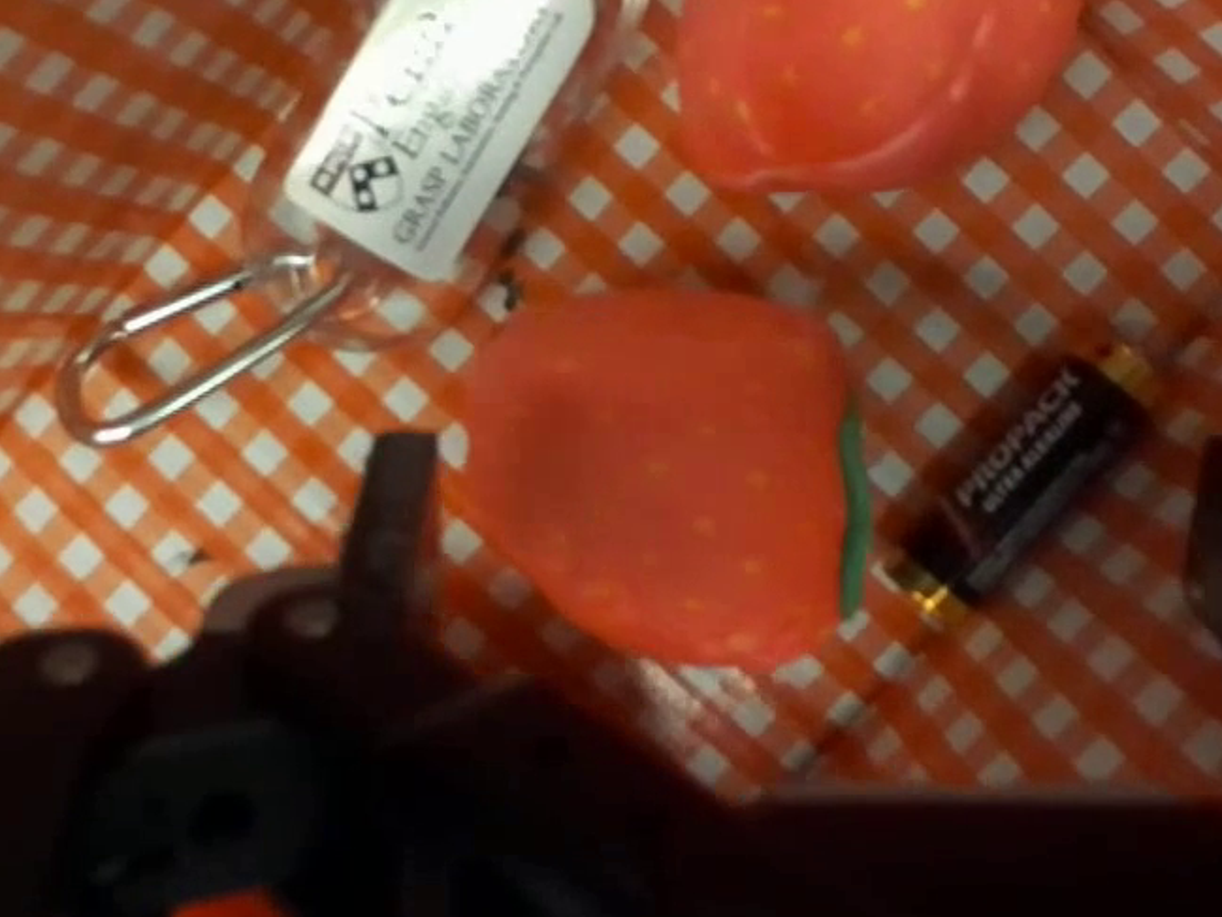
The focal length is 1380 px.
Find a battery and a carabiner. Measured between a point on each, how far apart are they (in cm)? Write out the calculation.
Battery: pixel (1074, 426), depth ≈ 19.8 cm
Carabiner: pixel (104, 432), depth ≈ 20.3 cm
Offset across the image ≈ 14.1 cm
Depth offset = 20.3 - 19.8 = 0.5 cm
Straight-line distance = sqrt(offset across the image^2 + depth offset^2) = sqrt(14.1^2 + 0.5^2) = 14.1 cm
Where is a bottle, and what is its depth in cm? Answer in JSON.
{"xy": [379, 215], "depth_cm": 19.5}
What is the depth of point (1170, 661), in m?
0.169
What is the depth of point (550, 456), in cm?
17.1
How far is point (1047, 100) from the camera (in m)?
0.206
